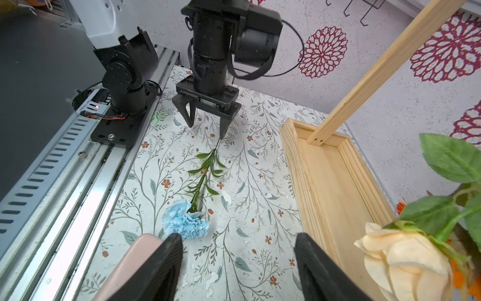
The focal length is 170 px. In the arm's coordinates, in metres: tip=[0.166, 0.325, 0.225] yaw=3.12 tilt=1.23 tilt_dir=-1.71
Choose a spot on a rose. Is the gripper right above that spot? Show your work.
Rose: at (408, 267)
Spot straight below the gripper: (188, 286)
Error right in the image ≈ 0.138 m
Error up in the image ≈ -0.001 m
Image right, in the arm's axes = (cos(yaw), sin(yaw)) = (cos(3.12), sin(3.12)) = (-1.000, 0.022)
Image up, in the arm's axes = (-sin(yaw), cos(yaw)) = (-0.022, -1.000)
Move = error right · image right + error up · image up = 0.138 · (-1.000, 0.022) + (-0.001) · (-0.022, -1.000) = (-0.138, 0.004) m
Target = tip + move = (0.166, 0.325) + (-0.138, 0.004) = (0.028, 0.329) m
Distance to move = √((-0.138)² + 0.004²) = 0.138 m
Lined up (within 0.02 m)? 0.138 ≥ 0.02, so no
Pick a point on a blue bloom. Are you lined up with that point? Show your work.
Blue bloom: at (181, 222)
Spot straight below the gripper: (188, 286)
Error right in the image ≈ -0.030 m
Error up in the image ≈ 0.063 m
Image right, in the arm's axes = (cos(yaw), sin(yaw)) = (cos(3.12), sin(3.12)) = (-1.000, 0.022)
Image up, in the arm's axes = (-sin(yaw), cos(yaw)) = (-0.022, -1.000)
Move = error right · image right + error up · image up = -0.030 · (-1.000, 0.022) + 0.063 · (-0.022, -1.000) = (0.029, -0.064) m
Target = tip + move = (0.166, 0.325) + (0.029, -0.064) = (0.195, 0.261) m
Distance to move = √(0.029² + (-0.064)²) = 0.070 m
Lined up (within 0.02 m)? 0.070 ≥ 0.02, so no
